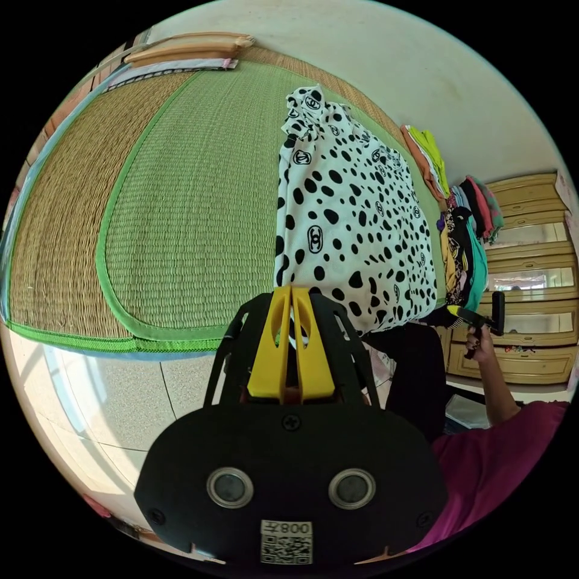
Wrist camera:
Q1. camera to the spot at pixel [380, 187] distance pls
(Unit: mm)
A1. ~283 millimeters

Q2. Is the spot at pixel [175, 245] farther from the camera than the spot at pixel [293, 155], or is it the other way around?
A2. the spot at pixel [293, 155]

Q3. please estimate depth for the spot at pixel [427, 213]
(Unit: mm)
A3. ~464 millimeters

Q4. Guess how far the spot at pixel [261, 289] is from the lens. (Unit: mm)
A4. ~164 millimeters

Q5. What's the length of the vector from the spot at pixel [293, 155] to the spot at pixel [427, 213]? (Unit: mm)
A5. ~592 millimeters

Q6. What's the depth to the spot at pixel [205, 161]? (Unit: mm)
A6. ~140 millimeters

